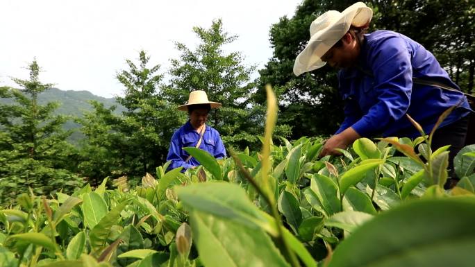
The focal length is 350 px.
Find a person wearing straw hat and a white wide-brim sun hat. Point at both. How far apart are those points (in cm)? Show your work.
Person wearing straw hat: pixel (195, 133), depth ≈ 320.5 cm
White wide-brim sun hat: pixel (198, 100), depth ≈ 339.1 cm
Gap across the image ≈ 32.0 cm
Depth gap = 339.1 − 320.5 = 18.6 cm
Distance = √(gap across the image² + depth gap²) = √(32.0² + 18.6²) = 37.0 cm
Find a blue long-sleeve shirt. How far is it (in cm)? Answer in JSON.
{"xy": [396, 89], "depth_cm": 136.2}
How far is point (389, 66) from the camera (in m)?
1.38
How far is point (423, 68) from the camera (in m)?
1.46
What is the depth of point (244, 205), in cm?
52.4
